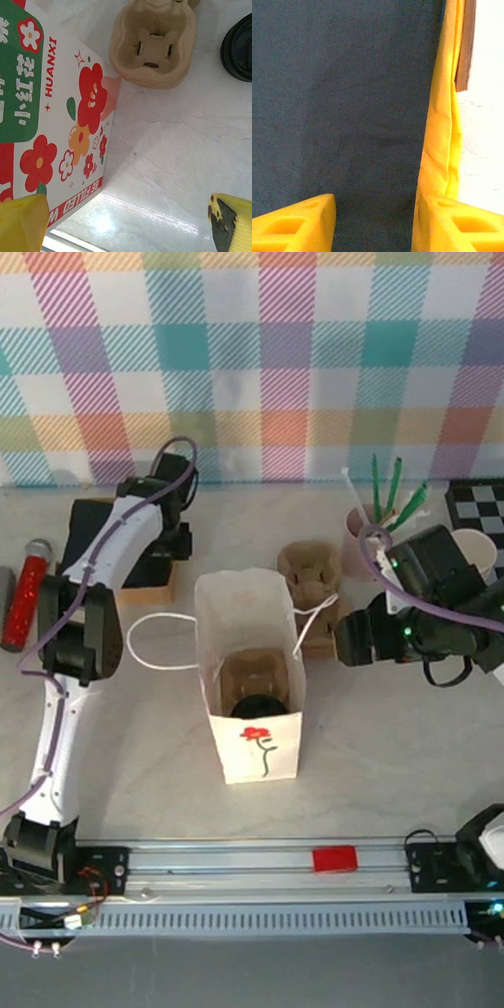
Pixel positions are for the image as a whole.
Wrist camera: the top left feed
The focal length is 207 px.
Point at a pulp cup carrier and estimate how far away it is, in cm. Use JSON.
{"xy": [153, 44], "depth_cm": 30.0}
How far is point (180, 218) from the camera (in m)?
0.327
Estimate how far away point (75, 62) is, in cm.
21.2
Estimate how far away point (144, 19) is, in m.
0.282
